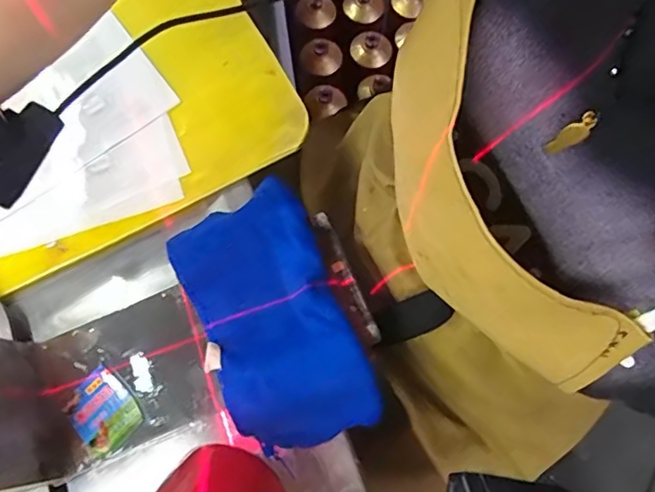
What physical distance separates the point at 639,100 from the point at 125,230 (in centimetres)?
37.4

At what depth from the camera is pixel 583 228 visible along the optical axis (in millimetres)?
223

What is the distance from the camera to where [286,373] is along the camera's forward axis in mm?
353

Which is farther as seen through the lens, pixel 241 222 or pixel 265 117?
pixel 265 117

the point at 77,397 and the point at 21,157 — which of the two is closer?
the point at 21,157

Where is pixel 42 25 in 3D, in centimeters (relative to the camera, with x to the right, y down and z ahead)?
(-16.8, -13.0, 31.7)

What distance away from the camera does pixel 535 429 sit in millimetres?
451

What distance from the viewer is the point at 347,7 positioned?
1048 mm

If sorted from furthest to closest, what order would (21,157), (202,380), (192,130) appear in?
(192,130) → (202,380) → (21,157)

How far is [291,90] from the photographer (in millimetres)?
478

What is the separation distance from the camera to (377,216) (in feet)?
1.496

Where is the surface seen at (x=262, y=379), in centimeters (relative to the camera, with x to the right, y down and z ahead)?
(-4.2, 8.7, 35.1)

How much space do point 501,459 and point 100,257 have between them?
39.4 cm

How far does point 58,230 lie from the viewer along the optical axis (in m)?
0.440

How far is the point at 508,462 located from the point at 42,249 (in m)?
0.443

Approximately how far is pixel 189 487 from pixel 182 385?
0.097 metres

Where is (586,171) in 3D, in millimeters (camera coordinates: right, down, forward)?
(106, -30, 221)

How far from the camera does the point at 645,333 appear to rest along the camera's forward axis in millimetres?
206

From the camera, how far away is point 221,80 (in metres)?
0.478

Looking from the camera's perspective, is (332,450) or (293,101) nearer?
(332,450)

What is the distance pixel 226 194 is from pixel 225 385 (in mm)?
167

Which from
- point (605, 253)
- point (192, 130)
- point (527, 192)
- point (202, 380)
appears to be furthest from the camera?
point (192, 130)

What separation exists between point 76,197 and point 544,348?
38.2cm
